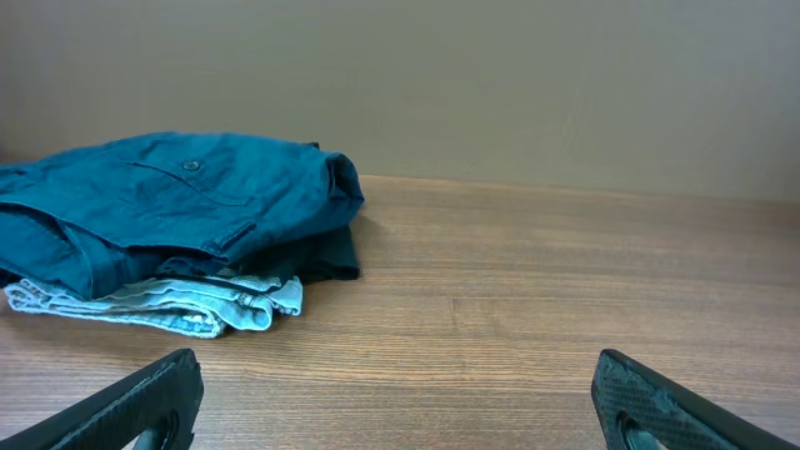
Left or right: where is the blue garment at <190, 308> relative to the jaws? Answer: Left.
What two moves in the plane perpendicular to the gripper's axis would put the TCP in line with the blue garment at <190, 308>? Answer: 16.0 cm to the left; 11.9 cm down.
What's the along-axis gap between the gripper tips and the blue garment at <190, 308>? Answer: Approx. 17.7 cm.
